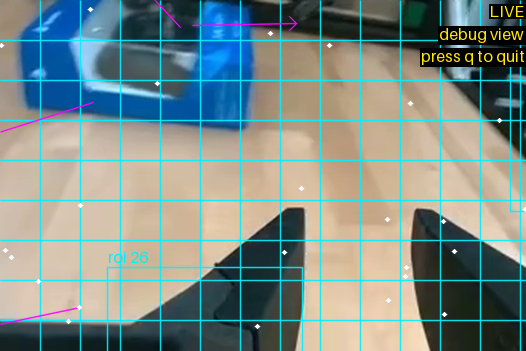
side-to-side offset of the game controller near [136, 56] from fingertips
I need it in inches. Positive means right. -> -6.2
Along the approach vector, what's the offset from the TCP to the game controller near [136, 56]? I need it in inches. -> 12.0
